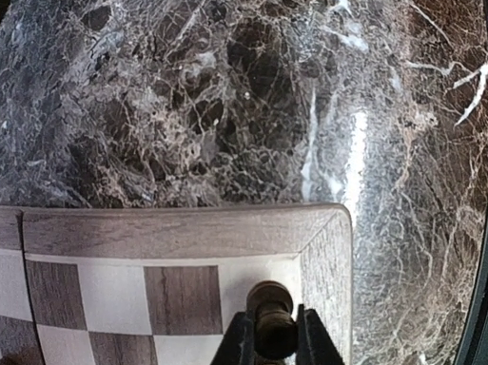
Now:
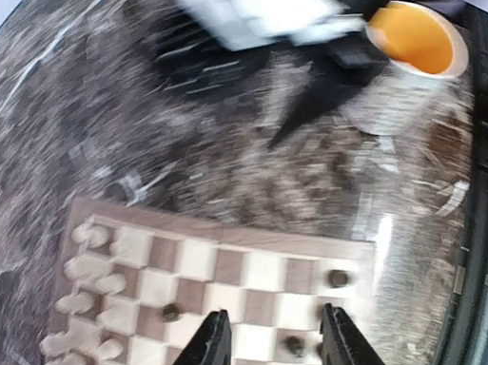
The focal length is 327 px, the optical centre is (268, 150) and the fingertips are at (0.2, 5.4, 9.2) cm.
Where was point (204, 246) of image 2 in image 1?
[2, 263]
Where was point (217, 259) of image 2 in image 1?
[29, 284]
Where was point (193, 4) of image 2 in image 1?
out of view
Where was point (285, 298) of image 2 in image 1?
[169, 344]
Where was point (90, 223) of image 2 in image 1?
out of view
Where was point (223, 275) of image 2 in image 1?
[45, 311]
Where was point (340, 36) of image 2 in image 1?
out of view
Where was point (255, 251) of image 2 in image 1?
[88, 261]
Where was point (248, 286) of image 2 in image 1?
[94, 328]
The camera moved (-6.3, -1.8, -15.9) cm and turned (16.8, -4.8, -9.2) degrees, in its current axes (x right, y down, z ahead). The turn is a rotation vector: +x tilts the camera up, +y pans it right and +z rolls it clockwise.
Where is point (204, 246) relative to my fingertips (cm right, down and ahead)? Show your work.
Match in image 1: (2, 263)
Lens distortion: too large to triangulate
Depth ≈ 26.3 cm
Right of the camera ≈ -5.4 cm
Down from the camera ≈ 8.0 cm
Offset = (right, down, depth) - fingertips = (-5.4, 8.0, 26.3) - (0.2, 5.4, 9.2) = (-5.6, 2.6, 17.1) cm
If I closed now, would that point be between the fingertips? no
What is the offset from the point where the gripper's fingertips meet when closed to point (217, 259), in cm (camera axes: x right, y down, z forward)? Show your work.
Match in image 1: (29, 284)
Lens distortion: too large to triangulate
Depth ≈ 26.0 cm
Right of the camera ≈ -4.3 cm
Down from the camera ≈ 9.1 cm
Offset = (right, down, depth) - fingertips = (-4.3, 9.1, 26.0) - (0.2, 5.4, 9.2) = (-4.5, 3.7, 16.8) cm
If I closed now, would that point be between the fingertips? no
